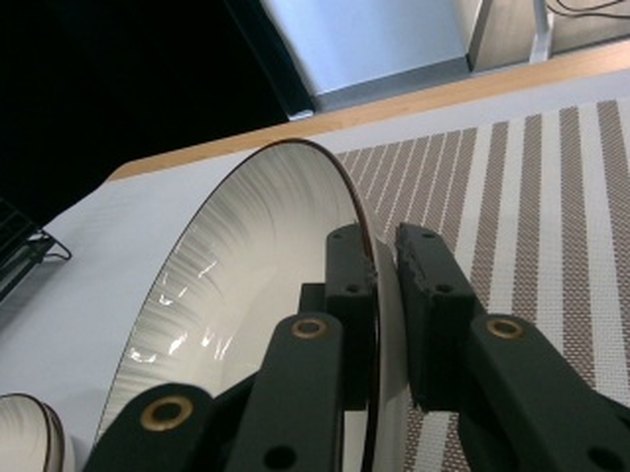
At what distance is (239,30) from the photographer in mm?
1353

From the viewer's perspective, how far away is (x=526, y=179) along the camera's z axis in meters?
0.256

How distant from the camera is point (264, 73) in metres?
1.448

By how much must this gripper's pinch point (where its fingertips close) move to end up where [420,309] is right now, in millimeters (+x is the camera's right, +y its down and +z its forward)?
(3, 7, -34)

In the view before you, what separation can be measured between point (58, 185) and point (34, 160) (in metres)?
0.089

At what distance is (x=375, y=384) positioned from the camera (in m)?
0.072

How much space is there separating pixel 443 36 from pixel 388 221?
158.6 centimetres

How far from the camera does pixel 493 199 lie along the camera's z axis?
258 millimetres

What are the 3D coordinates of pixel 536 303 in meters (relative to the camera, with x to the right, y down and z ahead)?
(0.106, 0.033, 0.198)

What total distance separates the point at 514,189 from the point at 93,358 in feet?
1.085

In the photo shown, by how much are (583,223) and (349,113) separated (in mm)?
317

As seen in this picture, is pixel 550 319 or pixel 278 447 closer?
pixel 278 447

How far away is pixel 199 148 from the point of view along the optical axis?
60.4 cm

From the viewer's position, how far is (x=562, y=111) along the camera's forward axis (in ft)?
0.936

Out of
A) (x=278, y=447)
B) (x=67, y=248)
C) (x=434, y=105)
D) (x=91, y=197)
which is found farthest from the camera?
(x=91, y=197)

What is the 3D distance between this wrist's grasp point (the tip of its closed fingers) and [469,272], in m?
0.136

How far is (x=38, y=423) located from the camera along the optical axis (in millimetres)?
270

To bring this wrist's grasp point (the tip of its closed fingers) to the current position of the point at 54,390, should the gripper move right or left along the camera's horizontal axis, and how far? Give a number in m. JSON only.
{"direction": "left", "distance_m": 0.214}

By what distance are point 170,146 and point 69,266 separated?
1.139 meters

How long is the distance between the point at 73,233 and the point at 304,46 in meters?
1.578

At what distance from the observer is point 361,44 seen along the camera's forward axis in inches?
69.56

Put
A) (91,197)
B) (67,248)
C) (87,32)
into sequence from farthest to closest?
(87,32), (91,197), (67,248)

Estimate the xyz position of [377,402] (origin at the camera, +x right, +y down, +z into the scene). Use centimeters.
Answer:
(1.0, 2.8, 7.1)

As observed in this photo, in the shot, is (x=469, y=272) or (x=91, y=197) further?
(x=91, y=197)

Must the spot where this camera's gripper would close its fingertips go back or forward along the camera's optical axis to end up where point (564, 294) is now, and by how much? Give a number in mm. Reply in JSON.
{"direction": "forward", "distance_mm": 83}

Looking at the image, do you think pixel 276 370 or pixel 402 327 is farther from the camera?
pixel 402 327

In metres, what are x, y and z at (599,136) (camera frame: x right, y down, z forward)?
(0.176, -0.061, 0.251)
